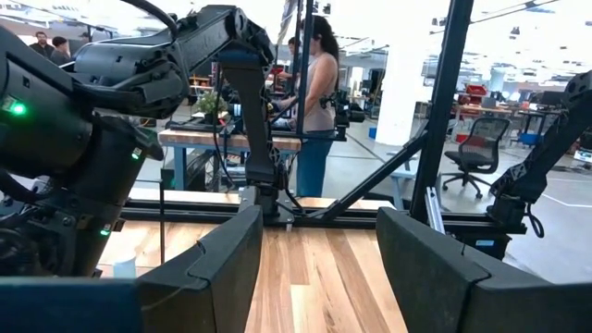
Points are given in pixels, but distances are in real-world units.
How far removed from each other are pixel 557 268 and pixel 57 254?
299.1cm

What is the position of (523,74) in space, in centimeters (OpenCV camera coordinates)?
(334.0, -140.1, 439.5)

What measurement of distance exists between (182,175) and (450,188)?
328.8 centimetres

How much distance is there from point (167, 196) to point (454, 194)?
3.52 m

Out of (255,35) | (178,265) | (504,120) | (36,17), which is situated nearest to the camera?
(178,265)

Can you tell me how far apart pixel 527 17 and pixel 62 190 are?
5597mm

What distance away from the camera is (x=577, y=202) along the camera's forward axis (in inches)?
146.64

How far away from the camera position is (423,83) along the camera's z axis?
4.49 meters

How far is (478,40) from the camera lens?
427.6 cm

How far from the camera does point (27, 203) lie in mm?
189

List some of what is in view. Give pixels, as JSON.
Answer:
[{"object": "person", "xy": [314, 92]}]

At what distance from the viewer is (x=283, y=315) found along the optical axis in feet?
1.38

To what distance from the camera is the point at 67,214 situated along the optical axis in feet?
0.62

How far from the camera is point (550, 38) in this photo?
4.20 metres

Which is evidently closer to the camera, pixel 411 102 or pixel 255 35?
pixel 255 35

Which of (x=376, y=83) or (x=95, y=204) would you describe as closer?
(x=95, y=204)

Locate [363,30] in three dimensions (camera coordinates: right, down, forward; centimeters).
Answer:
(93.8, -196.0, 423.9)

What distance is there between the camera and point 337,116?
5.882ft
